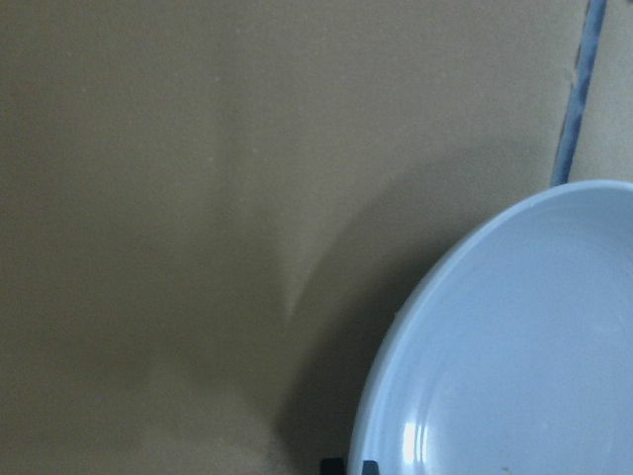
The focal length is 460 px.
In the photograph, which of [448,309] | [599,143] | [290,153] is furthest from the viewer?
[599,143]

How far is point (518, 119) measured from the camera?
17.6 cm

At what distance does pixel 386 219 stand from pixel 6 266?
11.3 centimetres

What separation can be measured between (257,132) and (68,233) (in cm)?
5.9

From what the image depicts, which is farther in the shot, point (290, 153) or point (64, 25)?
point (290, 153)

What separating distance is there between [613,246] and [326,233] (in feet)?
0.407

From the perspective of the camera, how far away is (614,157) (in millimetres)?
200

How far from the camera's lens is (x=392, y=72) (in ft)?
0.501

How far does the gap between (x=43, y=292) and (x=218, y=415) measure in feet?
0.209

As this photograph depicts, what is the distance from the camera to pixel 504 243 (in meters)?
0.170

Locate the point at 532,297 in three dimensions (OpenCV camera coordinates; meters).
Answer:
(0.085, 0.023, 0.182)

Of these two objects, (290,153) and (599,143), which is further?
(599,143)

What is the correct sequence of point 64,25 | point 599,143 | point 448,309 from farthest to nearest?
point 599,143, point 448,309, point 64,25

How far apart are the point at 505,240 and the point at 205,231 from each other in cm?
10.8

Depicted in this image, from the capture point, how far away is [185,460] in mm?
145

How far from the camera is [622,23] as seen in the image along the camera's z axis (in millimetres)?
190

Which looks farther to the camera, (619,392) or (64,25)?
(619,392)

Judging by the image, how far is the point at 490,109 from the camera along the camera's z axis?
0.170 m

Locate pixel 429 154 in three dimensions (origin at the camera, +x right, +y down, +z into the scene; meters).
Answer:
(0.040, -0.030, 0.163)

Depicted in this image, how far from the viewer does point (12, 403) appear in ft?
0.405

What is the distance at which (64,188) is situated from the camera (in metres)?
0.121

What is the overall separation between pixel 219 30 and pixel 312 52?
1.12 inches

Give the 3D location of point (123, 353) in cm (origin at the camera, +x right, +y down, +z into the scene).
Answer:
(-5.6, 3.3, 13.3)
